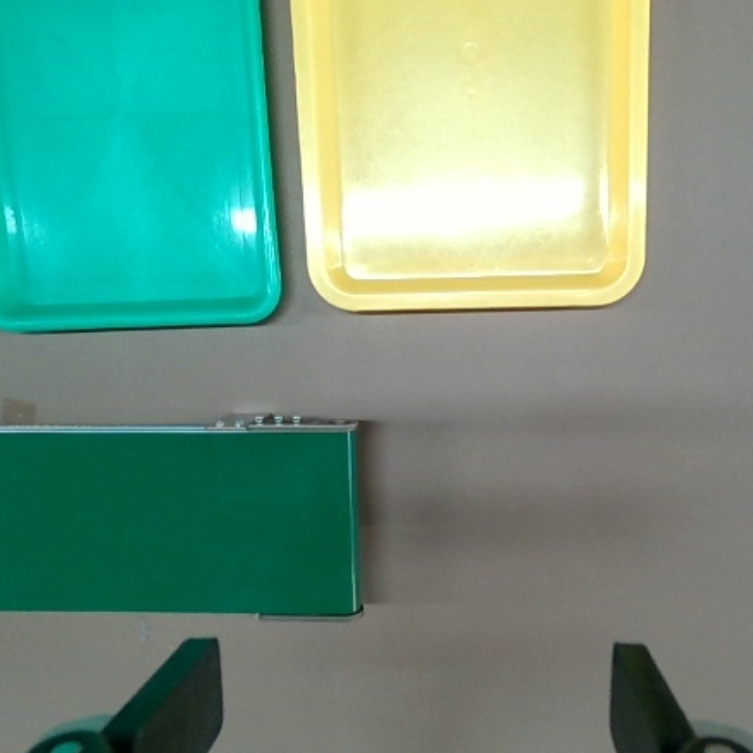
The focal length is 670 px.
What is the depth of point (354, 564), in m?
0.53
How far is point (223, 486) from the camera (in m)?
0.51
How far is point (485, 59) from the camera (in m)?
0.52
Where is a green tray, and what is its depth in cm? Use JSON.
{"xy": [107, 119], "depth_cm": 53.2}
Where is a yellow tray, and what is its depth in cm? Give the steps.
Pixel: (474, 128)
Endpoints: (302, 155), (645, 155)
Span in the image = 645 − 302 = 343 px
Physical span ≈ 26.2 cm
Distance from the camera = focal length × physical span / span in the image = 670 × 26.2 / 343 = 51.2 cm
